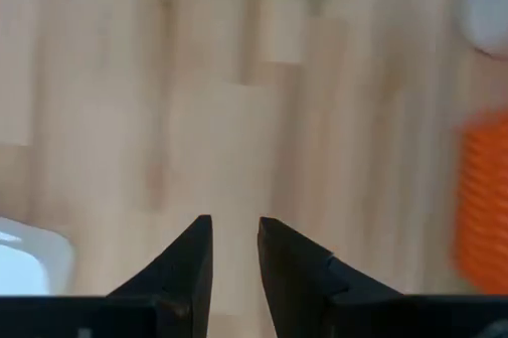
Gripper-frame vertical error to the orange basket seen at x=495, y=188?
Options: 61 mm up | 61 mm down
61 mm down
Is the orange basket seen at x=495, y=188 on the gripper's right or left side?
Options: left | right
right
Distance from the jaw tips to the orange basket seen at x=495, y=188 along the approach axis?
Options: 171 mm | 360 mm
171 mm
